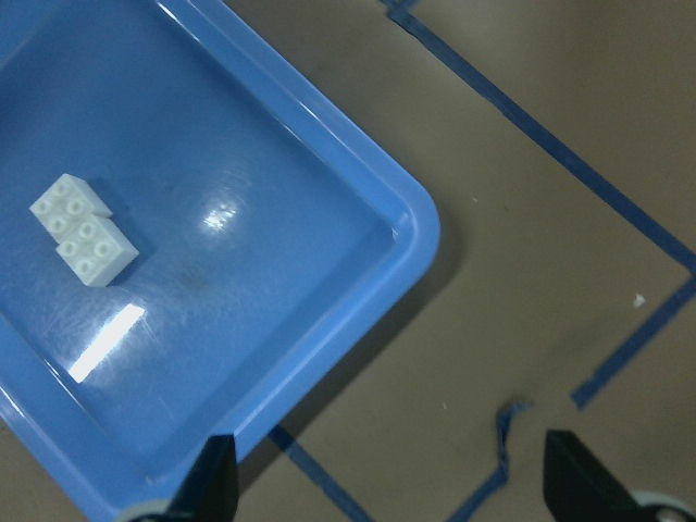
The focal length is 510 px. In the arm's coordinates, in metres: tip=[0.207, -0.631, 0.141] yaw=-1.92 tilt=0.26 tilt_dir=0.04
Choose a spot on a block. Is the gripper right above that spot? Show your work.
Block: at (98, 250)
Spot straight below the gripper: (395, 388)
Gap right in the picture ~ -0.176 m
Gap up in the picture ~ 0.086 m
Picture right, in the arm's axes = (cos(yaw), sin(yaw)) = (cos(-1.92), sin(-1.92)) = (-0.342, -0.940)
Picture up, in the arm's axes = (-sin(yaw), cos(yaw)) = (0.940, -0.342)
Move = gap right * picture right + gap up * picture up = -0.176 * (-0.342, -0.940) + 0.086 * (0.940, -0.342) = (0.141, 0.136) m
Target = tip + move = (0.207, -0.631) + (0.141, 0.136) = (0.348, -0.495) m
Distance to move = sqrt(0.141**2 + 0.136**2) = 0.196 m
Lined up (within 0.02 m)? 0.196 >= 0.02, so no
